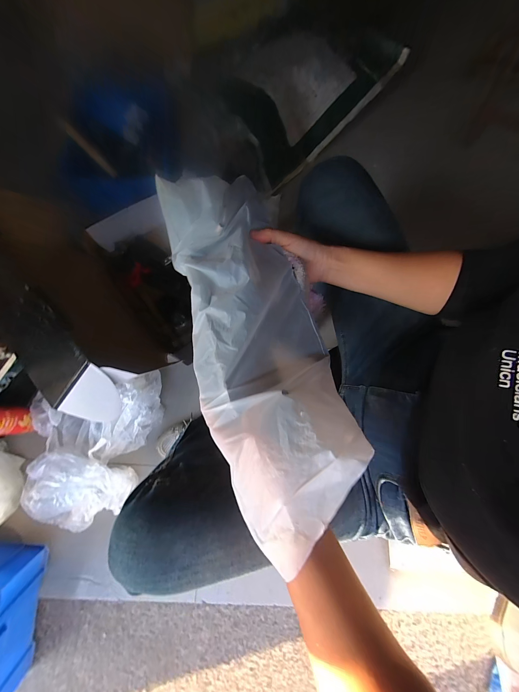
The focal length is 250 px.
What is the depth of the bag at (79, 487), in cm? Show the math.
Edge pixels: (23, 486), (136, 486)
Real size ≈ 26.7 cm
Size in the image = 136 - 23 = 113 px
Distance = focal length * real size / size in the image = 250 * 26.7 / 113 = 59.1 cm
